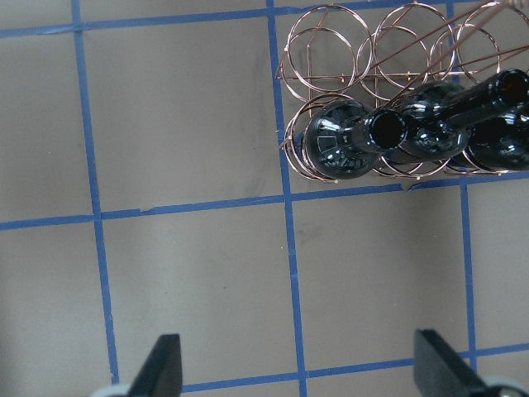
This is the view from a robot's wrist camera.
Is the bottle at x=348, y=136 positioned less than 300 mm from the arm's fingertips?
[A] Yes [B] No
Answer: A
